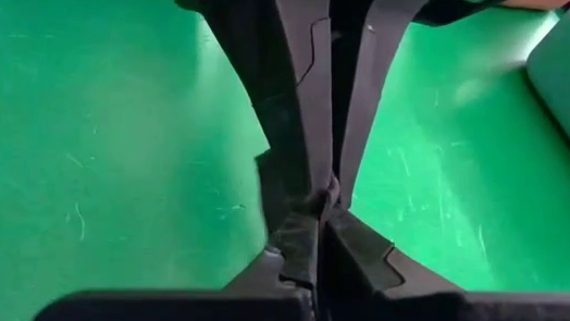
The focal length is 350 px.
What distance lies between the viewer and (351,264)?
7.2 cm

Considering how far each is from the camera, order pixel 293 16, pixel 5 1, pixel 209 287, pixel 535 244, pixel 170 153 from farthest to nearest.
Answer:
pixel 535 244
pixel 5 1
pixel 170 153
pixel 209 287
pixel 293 16

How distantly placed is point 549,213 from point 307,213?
0.287m

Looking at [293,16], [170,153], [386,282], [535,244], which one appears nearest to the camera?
[386,282]

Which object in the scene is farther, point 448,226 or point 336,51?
point 448,226

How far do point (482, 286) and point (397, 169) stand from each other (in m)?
0.096

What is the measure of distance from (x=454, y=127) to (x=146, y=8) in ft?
0.894

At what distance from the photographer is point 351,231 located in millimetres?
82

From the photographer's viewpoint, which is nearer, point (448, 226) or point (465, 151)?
point (448, 226)

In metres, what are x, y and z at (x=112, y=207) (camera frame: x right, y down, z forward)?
(-0.094, 0.026, 0.191)

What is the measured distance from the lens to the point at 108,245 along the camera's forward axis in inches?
7.13

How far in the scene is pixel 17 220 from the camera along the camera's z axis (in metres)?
0.175

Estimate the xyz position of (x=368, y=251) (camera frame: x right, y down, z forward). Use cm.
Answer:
(1.7, 1.9, 7.2)

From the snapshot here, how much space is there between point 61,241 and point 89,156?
5.1cm

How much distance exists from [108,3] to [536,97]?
0.413 m

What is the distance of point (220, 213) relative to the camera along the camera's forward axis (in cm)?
20.7

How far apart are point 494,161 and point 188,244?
258 millimetres

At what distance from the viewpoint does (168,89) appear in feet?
0.789

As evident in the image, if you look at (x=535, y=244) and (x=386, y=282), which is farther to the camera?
(x=535, y=244)

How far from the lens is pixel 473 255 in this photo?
24.5cm

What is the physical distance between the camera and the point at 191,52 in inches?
10.37

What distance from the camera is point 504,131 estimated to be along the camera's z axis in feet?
1.064

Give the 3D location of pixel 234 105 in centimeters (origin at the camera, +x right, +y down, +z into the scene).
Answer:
(-3.6, -3.9, 25.0)
